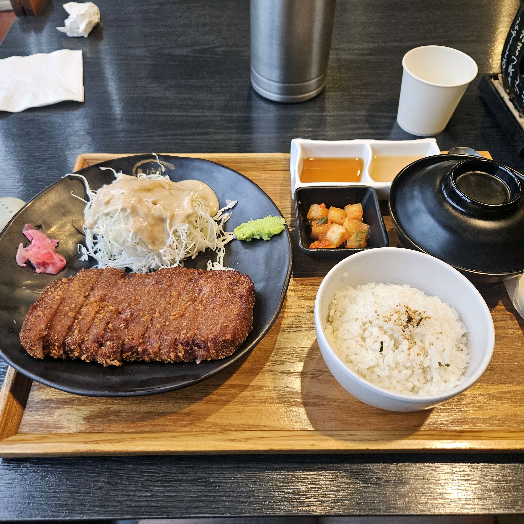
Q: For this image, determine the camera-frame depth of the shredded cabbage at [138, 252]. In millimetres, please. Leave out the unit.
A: 418
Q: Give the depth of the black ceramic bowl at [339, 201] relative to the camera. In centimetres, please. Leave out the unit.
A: 42.7
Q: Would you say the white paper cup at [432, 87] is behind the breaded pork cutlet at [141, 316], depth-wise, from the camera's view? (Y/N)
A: Y.
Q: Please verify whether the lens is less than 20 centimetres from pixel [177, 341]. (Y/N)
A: N.
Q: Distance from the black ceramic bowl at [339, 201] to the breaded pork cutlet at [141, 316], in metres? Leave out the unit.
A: 0.185
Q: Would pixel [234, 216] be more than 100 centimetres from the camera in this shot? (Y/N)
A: N.
